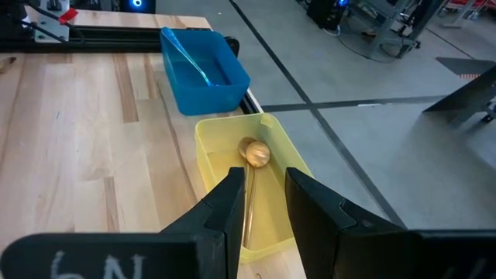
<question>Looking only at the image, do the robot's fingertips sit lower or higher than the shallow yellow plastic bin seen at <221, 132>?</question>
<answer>Lower.</answer>
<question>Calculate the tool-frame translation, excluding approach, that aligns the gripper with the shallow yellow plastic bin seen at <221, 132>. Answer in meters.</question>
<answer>Left by 0.05 meters, then down by 0.07 meters.</answer>
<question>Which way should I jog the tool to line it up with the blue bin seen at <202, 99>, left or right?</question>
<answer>Left.</answer>
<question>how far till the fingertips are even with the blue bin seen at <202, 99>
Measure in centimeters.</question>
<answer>32 centimeters.</answer>
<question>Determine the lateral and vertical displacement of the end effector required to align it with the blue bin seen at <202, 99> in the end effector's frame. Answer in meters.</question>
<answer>Left by 0.08 meters, then down by 0.03 meters.</answer>
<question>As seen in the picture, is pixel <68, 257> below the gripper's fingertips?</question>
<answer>Yes.</answer>
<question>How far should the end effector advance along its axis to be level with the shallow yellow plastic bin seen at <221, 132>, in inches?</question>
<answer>10 inches.</answer>
